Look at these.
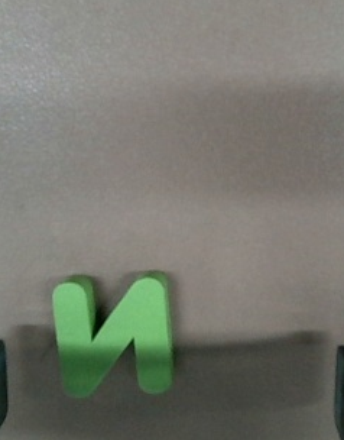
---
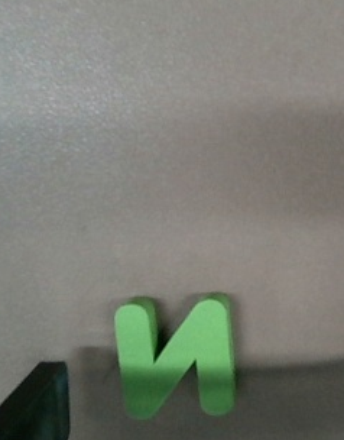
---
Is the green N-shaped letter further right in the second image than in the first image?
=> Yes.
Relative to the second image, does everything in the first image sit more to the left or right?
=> Left.
